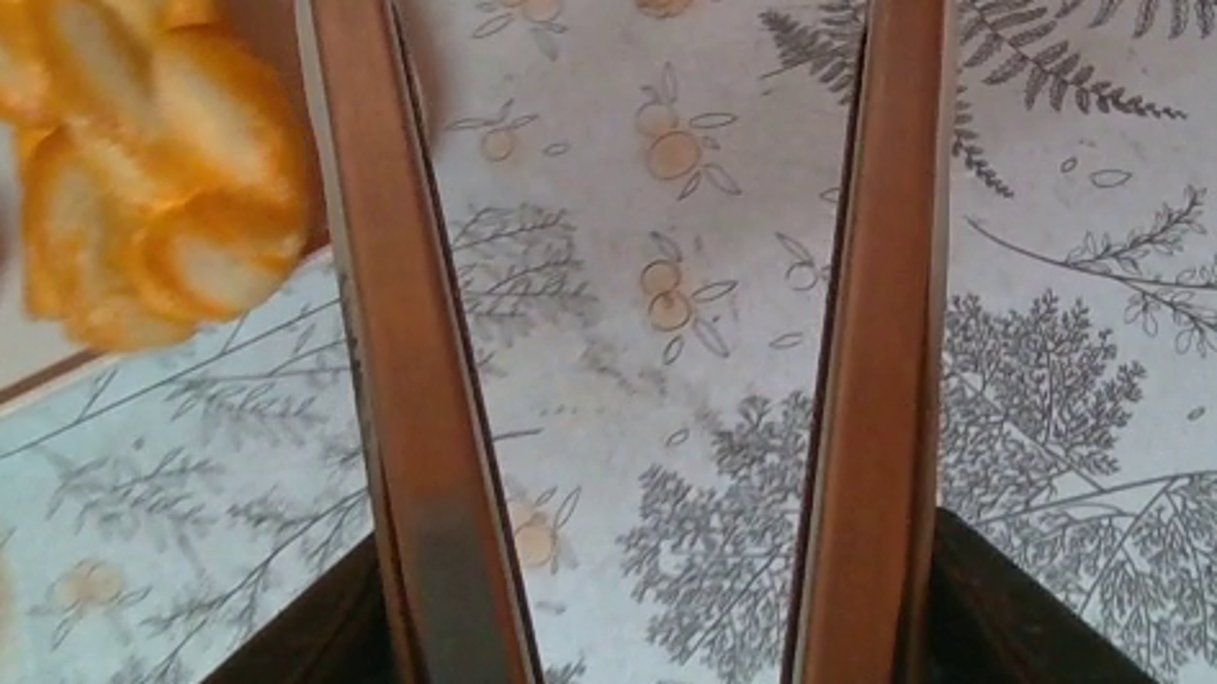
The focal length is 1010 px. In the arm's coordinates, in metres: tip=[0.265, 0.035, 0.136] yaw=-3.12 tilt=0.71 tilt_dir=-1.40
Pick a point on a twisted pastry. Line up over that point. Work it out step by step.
Twisted pastry: pixel (75, 11)
Going straight down, the gripper lands at: (733, 509)
Offset right in the image ≈ -0.132 m
Offset up in the image ≈ 0.103 m
Image right, in the arm's axes = (cos(yaw), sin(yaw)) = (cos(-3.12), sin(-3.12)) = (-1.000, -0.022)
Image up, in the arm's axes = (-sin(yaw), cos(yaw)) = (0.022, -1.000)
Move = offset right × image right + offset up × image up = -0.132 × (-1.000, -0.022) + 0.103 × (0.022, -1.000) = (0.134, -0.100) m
Target = tip + move = (0.265, 0.035) + (0.134, -0.100) = (0.399, -0.065) m
Length of the move = √(0.134² + (-0.100)²) = 0.167 m
Lined up to begin with (within 0.02 m)? 0.167 ≥ 0.02, so no
